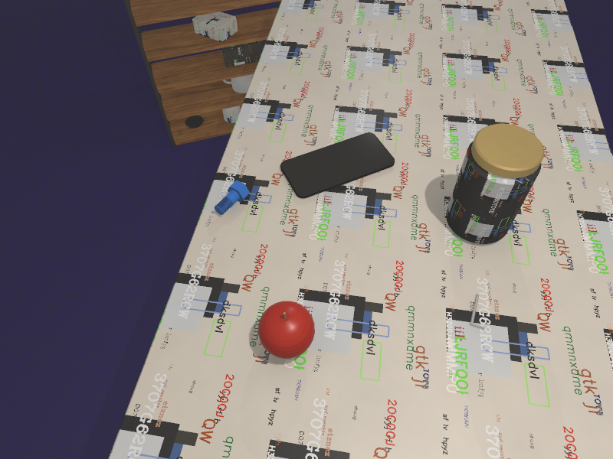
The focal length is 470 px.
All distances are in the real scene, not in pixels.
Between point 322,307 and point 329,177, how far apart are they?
19.9cm

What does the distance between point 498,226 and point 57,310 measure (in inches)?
55.72

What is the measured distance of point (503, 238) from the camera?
608 mm

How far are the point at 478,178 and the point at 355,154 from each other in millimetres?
216

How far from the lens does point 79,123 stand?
6.718 feet

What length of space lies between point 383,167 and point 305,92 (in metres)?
0.216

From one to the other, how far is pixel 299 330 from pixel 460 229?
0.251 m

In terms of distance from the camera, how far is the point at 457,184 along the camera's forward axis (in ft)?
1.881

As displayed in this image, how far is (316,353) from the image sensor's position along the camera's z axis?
20.52 inches

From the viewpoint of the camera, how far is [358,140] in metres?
0.712

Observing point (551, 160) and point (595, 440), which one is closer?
point (595, 440)

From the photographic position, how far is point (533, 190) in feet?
2.150

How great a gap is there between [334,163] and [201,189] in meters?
1.203

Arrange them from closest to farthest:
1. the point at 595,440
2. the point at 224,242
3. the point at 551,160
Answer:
the point at 595,440
the point at 224,242
the point at 551,160

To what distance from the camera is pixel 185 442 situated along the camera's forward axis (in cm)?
46.9

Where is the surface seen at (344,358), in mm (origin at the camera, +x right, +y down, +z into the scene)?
(42, 141, 517)

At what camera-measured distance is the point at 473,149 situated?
20.59 inches

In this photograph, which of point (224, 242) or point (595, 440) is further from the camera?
point (224, 242)

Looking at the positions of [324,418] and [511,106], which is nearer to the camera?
[324,418]

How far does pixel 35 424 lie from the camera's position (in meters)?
1.298

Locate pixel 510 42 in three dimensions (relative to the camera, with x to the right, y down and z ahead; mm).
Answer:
(376, -345, 871)

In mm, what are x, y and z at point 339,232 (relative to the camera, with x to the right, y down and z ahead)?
(43, 4, 620)

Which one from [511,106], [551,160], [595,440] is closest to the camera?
[595,440]
